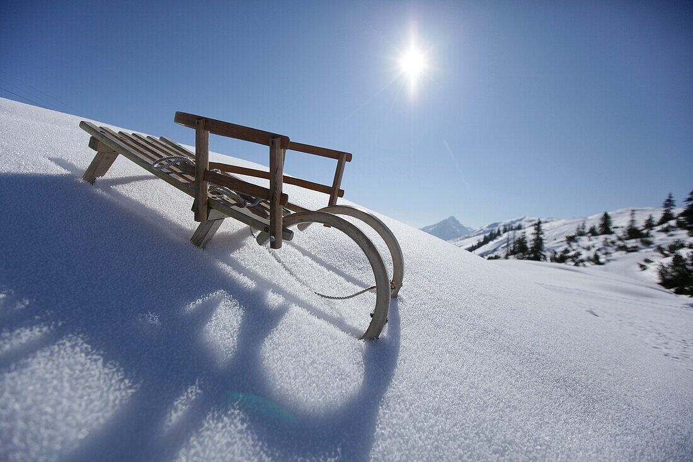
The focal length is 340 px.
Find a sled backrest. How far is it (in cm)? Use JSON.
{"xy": [274, 165], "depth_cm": 72.5}
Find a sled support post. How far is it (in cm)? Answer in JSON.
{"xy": [275, 191], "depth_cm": 74.2}
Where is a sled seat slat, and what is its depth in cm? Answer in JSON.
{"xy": [175, 179], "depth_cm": 88.8}
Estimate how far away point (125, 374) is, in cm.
54.1
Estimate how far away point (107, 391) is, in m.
0.514
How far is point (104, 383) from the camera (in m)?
0.521
